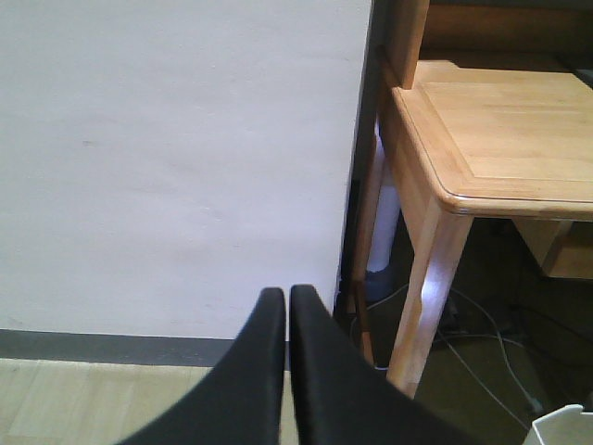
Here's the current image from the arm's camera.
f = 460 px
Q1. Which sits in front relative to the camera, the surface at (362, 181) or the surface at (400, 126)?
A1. The surface at (400, 126)

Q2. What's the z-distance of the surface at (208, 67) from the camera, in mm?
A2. About 710 millimeters

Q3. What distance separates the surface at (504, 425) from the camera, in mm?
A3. About 1074 millimeters

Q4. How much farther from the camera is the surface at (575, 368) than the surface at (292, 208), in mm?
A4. About 339 millimeters

